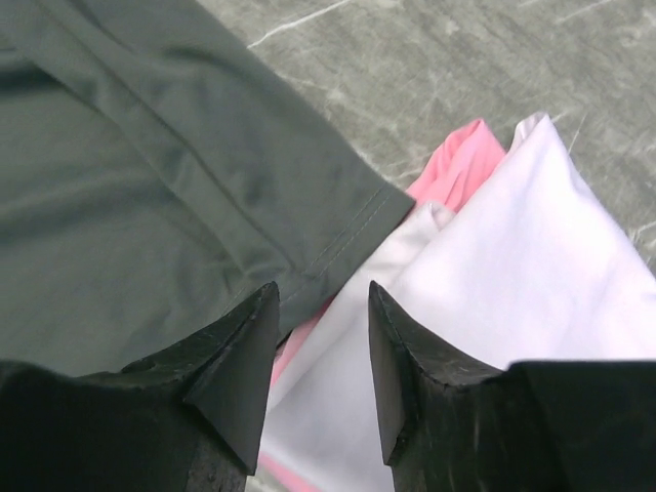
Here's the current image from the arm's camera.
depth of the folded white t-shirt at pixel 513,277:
7.7 in
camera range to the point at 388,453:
3.6 in
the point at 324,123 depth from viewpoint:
8.4 in
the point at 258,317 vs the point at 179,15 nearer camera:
The point at 258,317
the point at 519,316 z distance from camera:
7.8 in
